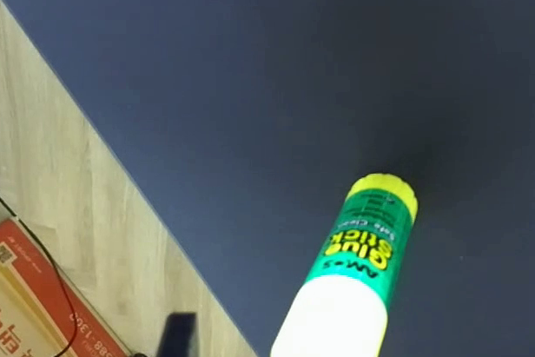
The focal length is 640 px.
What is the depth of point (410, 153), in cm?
25.9
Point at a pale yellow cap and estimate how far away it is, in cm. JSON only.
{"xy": [376, 181], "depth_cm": 26.1}
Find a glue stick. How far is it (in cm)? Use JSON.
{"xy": [333, 325], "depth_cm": 18.8}
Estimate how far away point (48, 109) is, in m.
1.188
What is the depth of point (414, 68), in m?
0.241
